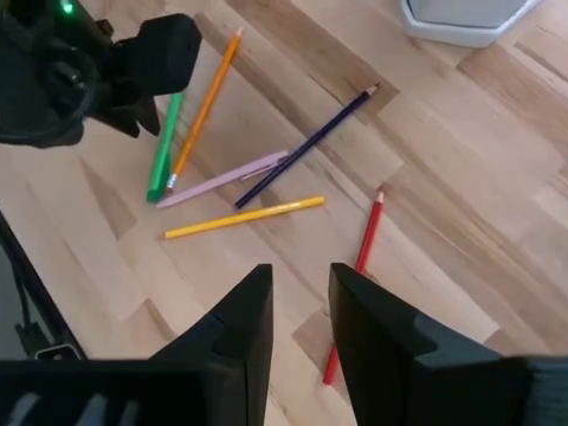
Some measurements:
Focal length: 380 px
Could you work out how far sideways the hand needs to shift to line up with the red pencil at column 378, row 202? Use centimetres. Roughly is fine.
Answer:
Right 8 centimetres
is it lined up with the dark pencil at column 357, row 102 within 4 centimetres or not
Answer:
No
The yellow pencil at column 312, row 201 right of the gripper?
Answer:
Yes
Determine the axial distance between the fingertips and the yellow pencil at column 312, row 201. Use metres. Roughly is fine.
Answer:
About 0.23 metres
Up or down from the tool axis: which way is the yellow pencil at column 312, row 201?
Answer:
Down
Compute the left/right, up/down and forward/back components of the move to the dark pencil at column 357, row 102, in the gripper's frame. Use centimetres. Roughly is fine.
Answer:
Right 7 centimetres, up 3 centimetres, forward 27 centimetres
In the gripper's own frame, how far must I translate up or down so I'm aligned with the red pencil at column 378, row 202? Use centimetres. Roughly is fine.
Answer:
Down 5 centimetres
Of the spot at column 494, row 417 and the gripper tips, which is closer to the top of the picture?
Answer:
The gripper tips
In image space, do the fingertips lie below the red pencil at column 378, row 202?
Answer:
Yes
